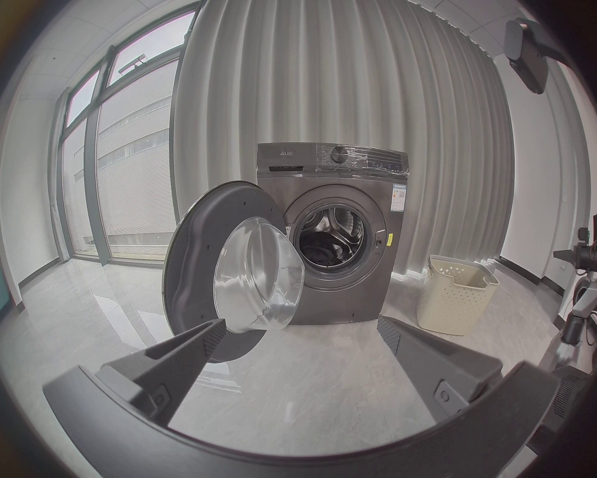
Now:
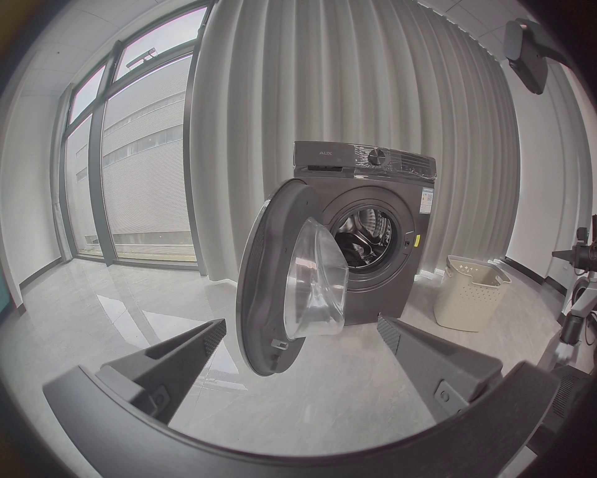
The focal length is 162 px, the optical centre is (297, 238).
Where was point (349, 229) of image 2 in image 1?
[326, 228]
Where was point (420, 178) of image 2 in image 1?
[390, 174]
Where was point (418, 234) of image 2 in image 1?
[390, 233]
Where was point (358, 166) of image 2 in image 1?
[319, 164]
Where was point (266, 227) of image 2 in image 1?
[189, 226]
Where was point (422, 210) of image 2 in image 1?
[393, 208]
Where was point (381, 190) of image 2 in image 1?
[347, 188]
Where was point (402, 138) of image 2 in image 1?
[383, 136]
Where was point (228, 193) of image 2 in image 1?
hidden
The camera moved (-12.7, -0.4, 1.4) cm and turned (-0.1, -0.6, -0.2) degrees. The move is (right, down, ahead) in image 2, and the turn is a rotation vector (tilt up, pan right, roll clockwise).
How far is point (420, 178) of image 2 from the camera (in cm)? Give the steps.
In image 1: (390, 174)
Lens distortion: too large to triangulate
Depth: about 51.8 cm
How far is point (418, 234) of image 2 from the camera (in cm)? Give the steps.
In image 1: (390, 233)
Lens distortion: too large to triangulate
Depth: about 59.8 cm
